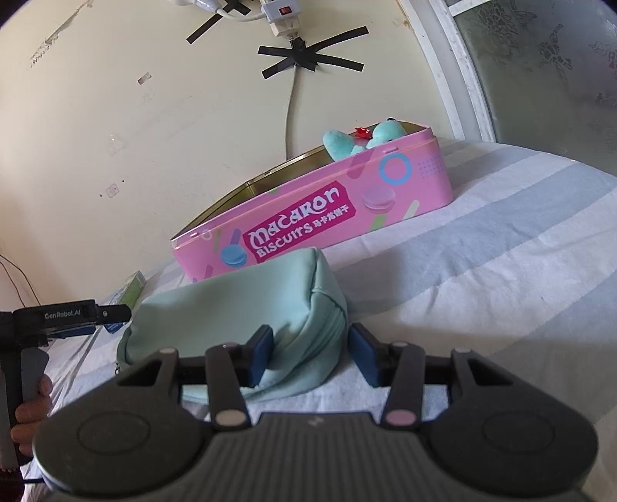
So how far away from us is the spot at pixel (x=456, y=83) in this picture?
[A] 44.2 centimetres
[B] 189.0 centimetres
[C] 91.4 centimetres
A
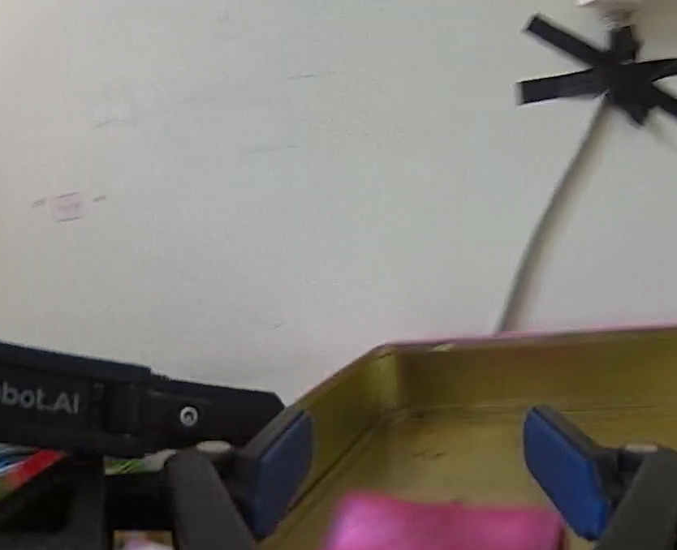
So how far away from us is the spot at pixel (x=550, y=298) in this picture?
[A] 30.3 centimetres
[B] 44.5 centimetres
B
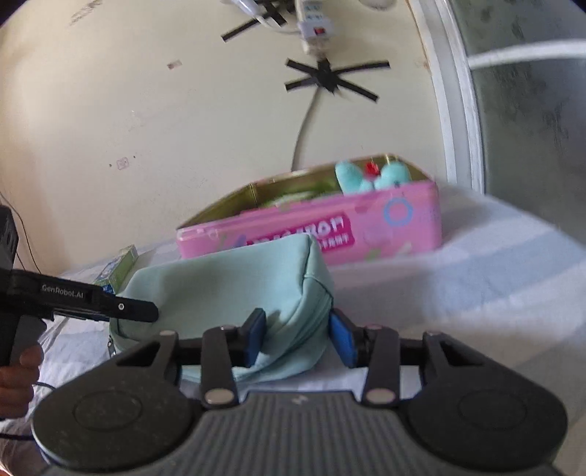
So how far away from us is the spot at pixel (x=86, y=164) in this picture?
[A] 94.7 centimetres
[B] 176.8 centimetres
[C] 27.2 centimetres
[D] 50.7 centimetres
D
